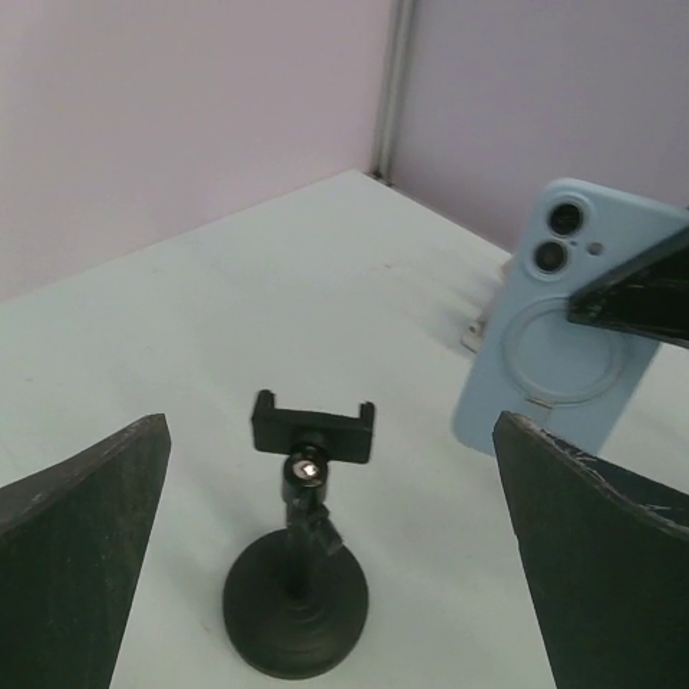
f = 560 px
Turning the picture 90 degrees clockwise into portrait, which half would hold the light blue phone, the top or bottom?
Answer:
Bottom.
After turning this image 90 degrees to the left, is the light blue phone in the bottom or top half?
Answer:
Top.
